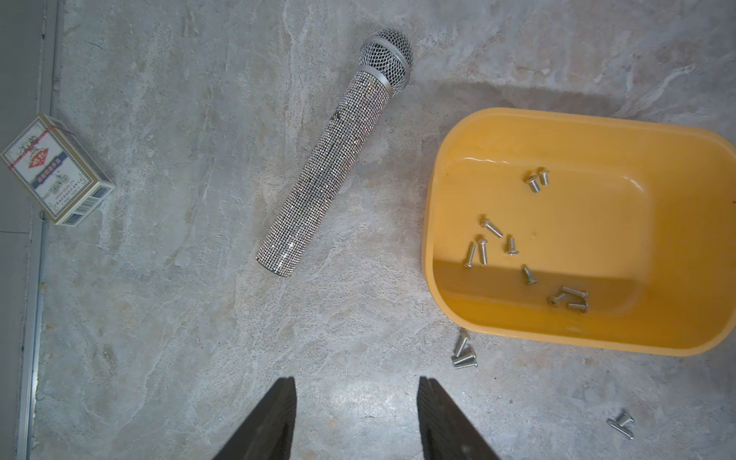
Operator: You're trying to reach the microphone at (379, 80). Move left or right?
Robot: right
Operator: Teleop question: on the wrist feed, do I drive up or down to aim at the microphone?
Robot: up
Operator: Am I to the right of the small silver screw at (487, 224), meaning I should slide left? Return a boolean.
Robot: False
Operator: Camera-to-microphone range (centimeters)? Leave out the unit.
Robot: 22.1
Operator: If we only count the gripper's forward direction, how far is the small silver screw at (487, 224) from the fingertips (centimeters)? Leave out the unit.
Robot: 16.9
